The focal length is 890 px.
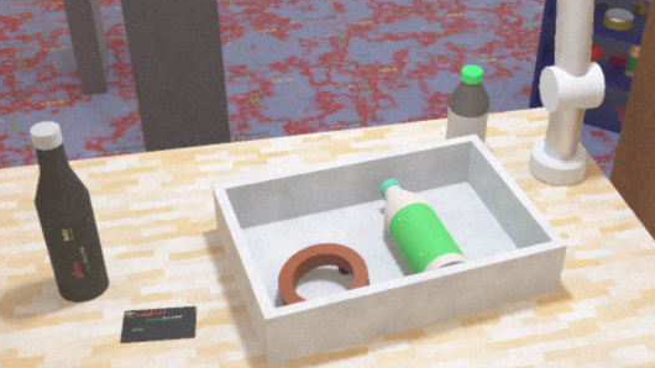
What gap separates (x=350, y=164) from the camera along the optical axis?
1211 millimetres

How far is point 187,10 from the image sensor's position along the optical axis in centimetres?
220.4

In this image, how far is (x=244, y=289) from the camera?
42.81 inches

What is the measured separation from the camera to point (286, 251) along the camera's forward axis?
3.861ft

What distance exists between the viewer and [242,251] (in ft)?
3.50

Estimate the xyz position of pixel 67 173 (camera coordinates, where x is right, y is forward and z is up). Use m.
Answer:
(-0.288, 1.024, 0.011)

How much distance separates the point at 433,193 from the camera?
1.27 meters

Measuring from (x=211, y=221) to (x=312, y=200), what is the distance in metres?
0.14

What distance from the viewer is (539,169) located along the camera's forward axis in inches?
50.88

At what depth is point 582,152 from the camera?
130.0cm

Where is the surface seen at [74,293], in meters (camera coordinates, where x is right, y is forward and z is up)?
(-0.303, 1.101, -0.133)

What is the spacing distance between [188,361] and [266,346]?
9.4 cm

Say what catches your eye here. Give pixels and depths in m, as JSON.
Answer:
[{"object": "card", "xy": [158, 324], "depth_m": 1.076}, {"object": "bottle", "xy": [469, 106], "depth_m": 1.268}]
